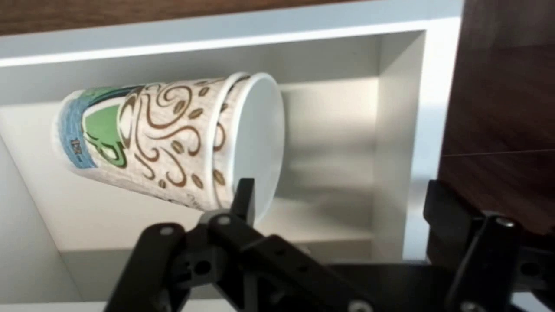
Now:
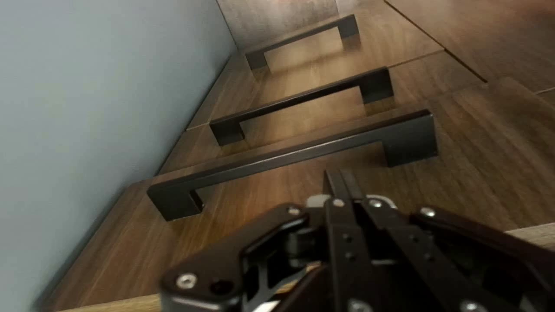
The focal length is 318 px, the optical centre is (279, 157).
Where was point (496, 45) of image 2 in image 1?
hidden
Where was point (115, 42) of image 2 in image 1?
hidden
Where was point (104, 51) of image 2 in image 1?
hidden
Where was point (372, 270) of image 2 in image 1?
on the gripper
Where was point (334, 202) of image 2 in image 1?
on the gripper
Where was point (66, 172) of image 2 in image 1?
out of view
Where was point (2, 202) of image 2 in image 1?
out of view
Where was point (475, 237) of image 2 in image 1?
on the gripper
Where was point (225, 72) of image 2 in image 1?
hidden
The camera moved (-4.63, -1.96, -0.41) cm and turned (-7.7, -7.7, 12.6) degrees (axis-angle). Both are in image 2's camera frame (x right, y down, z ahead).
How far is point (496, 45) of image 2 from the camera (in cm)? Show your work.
Match in image 1: hidden, so can't triangulate
Depth by eye ≈ 36.8 cm
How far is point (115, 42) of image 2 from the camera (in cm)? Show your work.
Match in image 1: hidden, so can't triangulate
Depth by eye ≈ 42.0 cm
